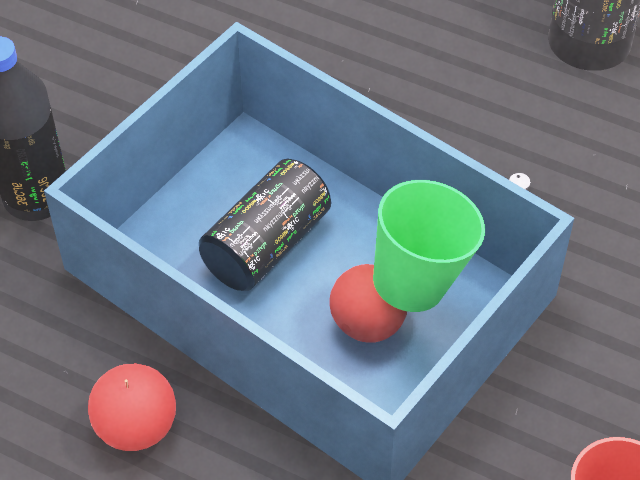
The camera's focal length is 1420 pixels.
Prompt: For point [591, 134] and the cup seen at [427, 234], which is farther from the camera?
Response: point [591, 134]

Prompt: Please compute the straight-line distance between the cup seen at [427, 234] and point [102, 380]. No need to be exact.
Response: about 0.3 m

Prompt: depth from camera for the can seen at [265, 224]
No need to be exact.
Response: about 1.3 m

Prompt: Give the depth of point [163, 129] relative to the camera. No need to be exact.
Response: about 1.3 m

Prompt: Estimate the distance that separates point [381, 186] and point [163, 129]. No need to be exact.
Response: about 0.2 m

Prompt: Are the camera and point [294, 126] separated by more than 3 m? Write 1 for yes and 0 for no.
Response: 0

